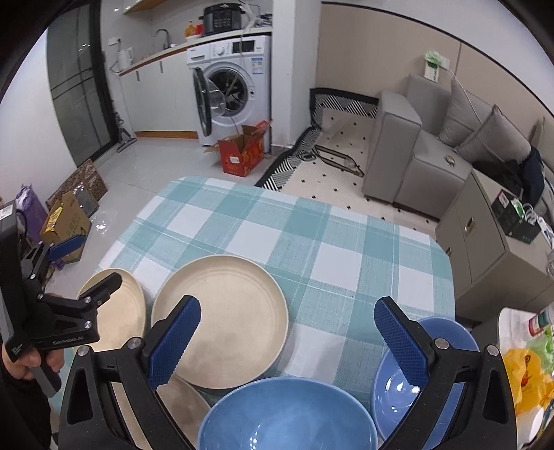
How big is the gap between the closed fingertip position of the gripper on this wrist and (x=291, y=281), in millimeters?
199

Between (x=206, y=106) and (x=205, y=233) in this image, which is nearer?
(x=205, y=233)

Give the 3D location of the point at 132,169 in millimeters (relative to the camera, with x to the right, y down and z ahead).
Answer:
(-1318, -603, 1395)

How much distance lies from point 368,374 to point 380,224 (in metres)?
0.286

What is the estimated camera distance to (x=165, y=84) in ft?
4.002

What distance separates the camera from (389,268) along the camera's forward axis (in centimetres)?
34.1

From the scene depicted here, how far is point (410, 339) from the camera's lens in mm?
69

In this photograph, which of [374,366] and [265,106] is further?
[265,106]

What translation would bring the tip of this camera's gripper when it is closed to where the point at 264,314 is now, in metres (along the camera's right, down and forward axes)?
(-0.032, 0.068, 0.154)

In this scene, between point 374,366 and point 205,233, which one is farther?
point 205,233

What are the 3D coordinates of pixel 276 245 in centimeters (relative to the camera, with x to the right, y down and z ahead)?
(-1.8, 1.1, 36.7)

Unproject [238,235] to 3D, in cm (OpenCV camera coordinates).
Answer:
(-8.8, -0.7, 38.0)

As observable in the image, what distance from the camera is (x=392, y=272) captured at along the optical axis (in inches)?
13.22

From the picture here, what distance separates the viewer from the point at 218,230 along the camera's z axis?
38.7 cm

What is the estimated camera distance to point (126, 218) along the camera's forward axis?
1039 millimetres

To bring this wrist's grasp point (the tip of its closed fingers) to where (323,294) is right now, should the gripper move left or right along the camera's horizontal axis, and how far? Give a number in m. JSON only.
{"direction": "right", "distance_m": 0.055}

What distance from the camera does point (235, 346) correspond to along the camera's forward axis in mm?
258

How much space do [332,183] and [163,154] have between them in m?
1.422

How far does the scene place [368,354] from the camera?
25.2 centimetres

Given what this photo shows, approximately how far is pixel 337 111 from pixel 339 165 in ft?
1.815

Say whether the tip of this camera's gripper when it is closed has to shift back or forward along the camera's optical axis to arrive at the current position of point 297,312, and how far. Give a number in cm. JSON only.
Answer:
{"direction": "forward", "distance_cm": 16.5}

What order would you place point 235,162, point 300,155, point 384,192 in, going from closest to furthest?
1. point 384,192
2. point 235,162
3. point 300,155

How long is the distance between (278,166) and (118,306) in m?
1.201

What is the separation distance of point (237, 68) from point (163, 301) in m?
1.300

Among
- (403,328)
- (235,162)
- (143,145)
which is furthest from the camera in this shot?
(143,145)

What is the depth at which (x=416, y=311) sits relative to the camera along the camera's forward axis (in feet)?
0.946

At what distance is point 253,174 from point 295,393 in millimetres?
1248
